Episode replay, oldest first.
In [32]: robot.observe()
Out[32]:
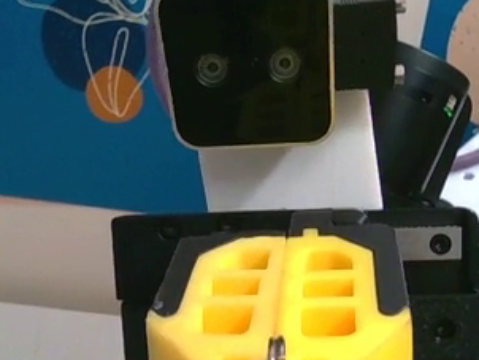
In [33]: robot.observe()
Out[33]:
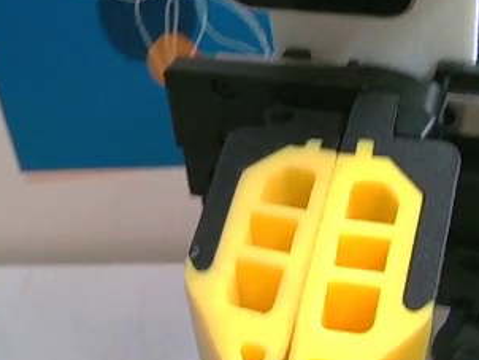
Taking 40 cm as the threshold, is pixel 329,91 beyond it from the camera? No
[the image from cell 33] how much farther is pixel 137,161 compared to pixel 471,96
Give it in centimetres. 65.0
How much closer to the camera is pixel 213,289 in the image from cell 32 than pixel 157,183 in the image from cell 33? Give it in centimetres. 68.0
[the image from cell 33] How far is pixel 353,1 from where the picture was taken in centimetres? 13.5
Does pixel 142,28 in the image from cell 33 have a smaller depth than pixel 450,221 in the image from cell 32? No
